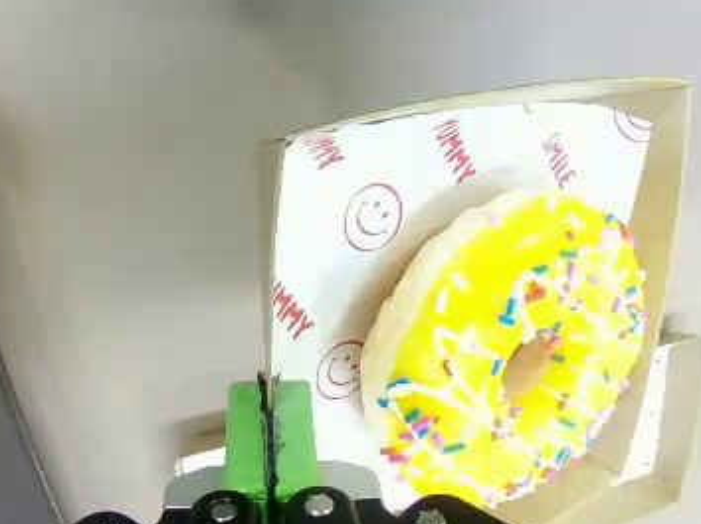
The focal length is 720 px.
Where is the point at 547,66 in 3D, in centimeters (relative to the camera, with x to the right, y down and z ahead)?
(10.7, -10.3, 36.6)

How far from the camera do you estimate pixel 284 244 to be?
15.5 cm

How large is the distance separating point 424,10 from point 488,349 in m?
0.22

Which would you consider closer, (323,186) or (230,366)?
(323,186)

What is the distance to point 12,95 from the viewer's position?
0.32m

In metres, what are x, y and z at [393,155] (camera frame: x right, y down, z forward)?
(0.010, -0.024, 0.159)

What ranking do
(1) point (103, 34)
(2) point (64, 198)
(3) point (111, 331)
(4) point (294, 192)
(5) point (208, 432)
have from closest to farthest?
1. (4) point (294, 192)
2. (1) point (103, 34)
3. (2) point (64, 198)
4. (3) point (111, 331)
5. (5) point (208, 432)

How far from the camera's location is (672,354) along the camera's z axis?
456mm

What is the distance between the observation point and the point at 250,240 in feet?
1.21

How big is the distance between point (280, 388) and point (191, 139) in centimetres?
23.0

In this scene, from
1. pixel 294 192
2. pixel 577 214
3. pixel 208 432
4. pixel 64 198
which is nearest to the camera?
pixel 294 192

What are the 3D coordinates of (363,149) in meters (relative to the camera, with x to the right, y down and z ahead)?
(0.003, -0.024, 0.155)

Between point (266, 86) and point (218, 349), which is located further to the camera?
point (218, 349)

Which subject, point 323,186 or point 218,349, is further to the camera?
point 218,349

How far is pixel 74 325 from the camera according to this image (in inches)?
14.48

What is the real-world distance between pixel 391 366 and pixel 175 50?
224 mm

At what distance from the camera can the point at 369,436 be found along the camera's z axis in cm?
18.3

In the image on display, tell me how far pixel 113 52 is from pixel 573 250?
243mm

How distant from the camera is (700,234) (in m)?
0.43

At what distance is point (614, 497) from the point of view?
49.2 centimetres

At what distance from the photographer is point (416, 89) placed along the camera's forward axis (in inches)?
14.09

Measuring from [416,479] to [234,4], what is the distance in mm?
239

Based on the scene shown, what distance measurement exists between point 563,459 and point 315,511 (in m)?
0.12
